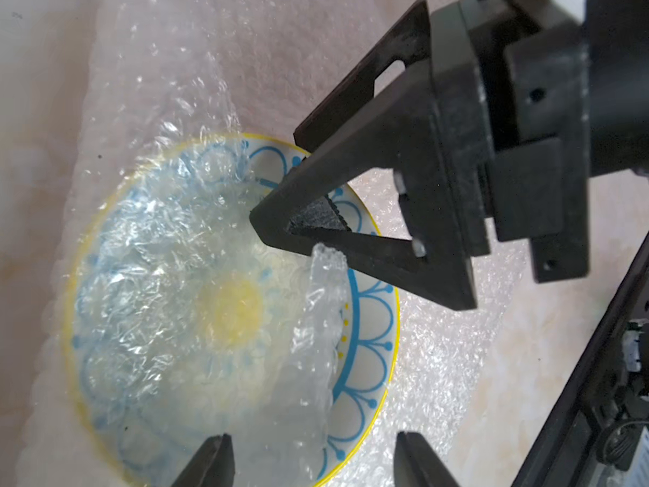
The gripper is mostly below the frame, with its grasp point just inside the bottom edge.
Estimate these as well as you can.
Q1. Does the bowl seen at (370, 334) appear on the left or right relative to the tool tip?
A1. right

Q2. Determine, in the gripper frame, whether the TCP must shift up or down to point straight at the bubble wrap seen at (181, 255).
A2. up

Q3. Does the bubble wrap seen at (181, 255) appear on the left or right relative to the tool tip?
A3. left

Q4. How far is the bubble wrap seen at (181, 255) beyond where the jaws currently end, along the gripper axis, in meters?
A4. 0.066

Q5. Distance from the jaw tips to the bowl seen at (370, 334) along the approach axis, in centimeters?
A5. 6.8

